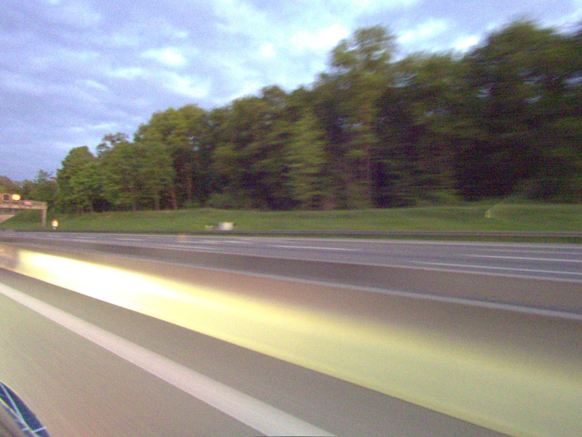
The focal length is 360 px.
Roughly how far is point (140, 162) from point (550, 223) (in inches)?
2443

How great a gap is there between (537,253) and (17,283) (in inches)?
756

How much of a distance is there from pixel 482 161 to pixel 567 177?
47.8 ft

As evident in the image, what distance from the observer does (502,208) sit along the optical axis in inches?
1186

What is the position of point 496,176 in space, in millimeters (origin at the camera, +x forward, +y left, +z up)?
(49939, -28514, 5605)

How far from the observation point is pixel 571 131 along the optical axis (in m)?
30.5

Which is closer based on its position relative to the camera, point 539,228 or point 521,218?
point 539,228

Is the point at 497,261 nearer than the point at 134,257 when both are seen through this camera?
No

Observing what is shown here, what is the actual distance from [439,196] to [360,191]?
10203mm

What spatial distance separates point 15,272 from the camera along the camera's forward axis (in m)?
11.4

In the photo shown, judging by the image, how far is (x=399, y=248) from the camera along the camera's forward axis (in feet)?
66.6

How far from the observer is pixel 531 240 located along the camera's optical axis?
76.3ft

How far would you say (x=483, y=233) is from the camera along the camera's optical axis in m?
25.1

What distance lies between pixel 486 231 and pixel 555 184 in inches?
628

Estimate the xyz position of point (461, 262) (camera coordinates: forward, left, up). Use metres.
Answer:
(13.05, -6.16, -1.54)

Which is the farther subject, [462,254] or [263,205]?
[263,205]

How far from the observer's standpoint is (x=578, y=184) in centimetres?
3170

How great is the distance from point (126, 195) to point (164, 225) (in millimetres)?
19513

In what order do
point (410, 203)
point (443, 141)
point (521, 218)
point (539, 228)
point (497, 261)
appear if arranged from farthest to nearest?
1. point (443, 141)
2. point (410, 203)
3. point (521, 218)
4. point (539, 228)
5. point (497, 261)

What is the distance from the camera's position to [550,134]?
36801mm

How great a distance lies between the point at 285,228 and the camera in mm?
40920

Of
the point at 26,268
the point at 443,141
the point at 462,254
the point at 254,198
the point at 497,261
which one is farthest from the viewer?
the point at 254,198

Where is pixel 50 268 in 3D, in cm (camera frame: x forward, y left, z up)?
(974, 637, -128)
